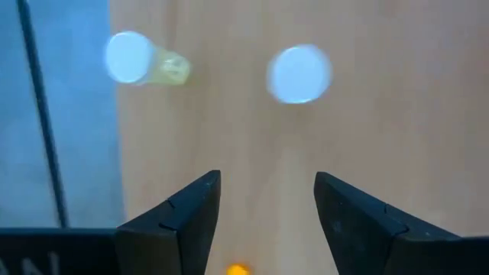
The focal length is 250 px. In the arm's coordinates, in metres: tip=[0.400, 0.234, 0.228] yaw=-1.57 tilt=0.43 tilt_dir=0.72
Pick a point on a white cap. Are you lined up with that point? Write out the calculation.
White cap: at (299, 76)
Where the gripper would land: (291, 163)
Error right in the picture ~ 0.012 m
Error up in the picture ~ 0.048 m
Picture right, in the arm's axes = (cos(yaw), sin(yaw)) = (cos(-1.57), sin(-1.57)) = (0.001, -1.000)
Picture up, in the arm's axes = (-sin(yaw), cos(yaw)) = (1.000, 0.001)
Move = error right * picture right + error up * picture up = 0.012 * (0.001, -1.000) + 0.048 * (1.000, 0.001) = (0.048, -0.012) m
New position = tip + move = (0.400, 0.234) + (0.048, -0.012) = (0.448, 0.222) m
Distance to move = sqrt(0.048**2 + (-0.012)**2) = 0.049 m
Lined up (within 0.02 m)? 0.049 >= 0.02, so no
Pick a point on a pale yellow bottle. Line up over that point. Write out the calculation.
Pale yellow bottle: at (141, 64)
Where the gripper would land: (291, 163)
Error right in the picture ~ -0.070 m
Error up in the picture ~ 0.058 m
Picture right, in the arm's axes = (cos(yaw), sin(yaw)) = (cos(-1.57), sin(-1.57)) = (0.001, -1.000)
Picture up, in the arm's axes = (-sin(yaw), cos(yaw)) = (1.000, 0.001)
Move = error right * picture right + error up * picture up = -0.070 * (0.001, -1.000) + 0.058 * (1.000, 0.001) = (0.058, 0.070) m
New position = tip + move = (0.400, 0.234) + (0.058, 0.070) = (0.458, 0.304) m
Distance to move = sqrt(0.058**2 + 0.070**2) = 0.091 m
Lined up already (within 0.02 m)? 0.091 >= 0.02, so no
